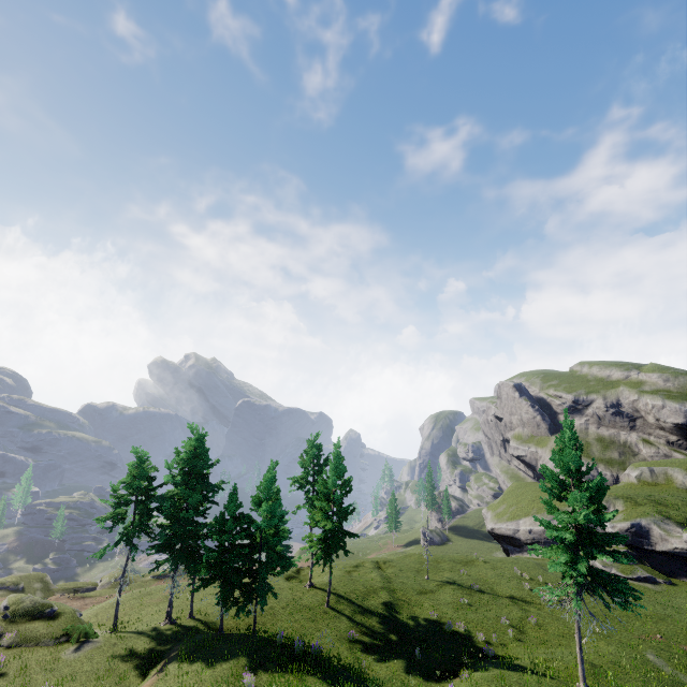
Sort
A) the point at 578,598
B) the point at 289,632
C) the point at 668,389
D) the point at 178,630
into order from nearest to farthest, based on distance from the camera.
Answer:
1. the point at 578,598
2. the point at 178,630
3. the point at 289,632
4. the point at 668,389

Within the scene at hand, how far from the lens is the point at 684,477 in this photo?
1822 inches

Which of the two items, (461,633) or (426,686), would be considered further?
(461,633)

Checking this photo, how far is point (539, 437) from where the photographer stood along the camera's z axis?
6944 centimetres

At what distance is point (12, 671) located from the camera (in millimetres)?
19078

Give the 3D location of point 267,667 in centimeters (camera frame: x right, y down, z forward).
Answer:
(-393, 1681, 1784)

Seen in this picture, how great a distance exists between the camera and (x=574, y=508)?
21.2 metres

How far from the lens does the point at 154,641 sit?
22.1 metres

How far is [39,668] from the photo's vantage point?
19406 mm

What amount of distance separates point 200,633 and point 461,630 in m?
19.1

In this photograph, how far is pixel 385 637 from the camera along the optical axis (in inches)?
1005

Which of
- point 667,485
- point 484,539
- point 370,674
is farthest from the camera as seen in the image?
point 484,539

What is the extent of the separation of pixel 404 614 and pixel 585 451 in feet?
163

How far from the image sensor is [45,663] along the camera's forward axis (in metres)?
19.2

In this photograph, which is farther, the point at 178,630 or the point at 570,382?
the point at 570,382

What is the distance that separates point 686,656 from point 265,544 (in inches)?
1227

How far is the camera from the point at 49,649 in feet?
68.5

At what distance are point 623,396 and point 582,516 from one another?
5618 cm

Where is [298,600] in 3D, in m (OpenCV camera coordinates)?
(-3.78, 21.80, 29.12)

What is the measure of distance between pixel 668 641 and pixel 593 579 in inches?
583

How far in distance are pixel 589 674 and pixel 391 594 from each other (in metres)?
15.3

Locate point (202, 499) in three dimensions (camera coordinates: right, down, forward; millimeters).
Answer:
(-10659, 11793, 25938)
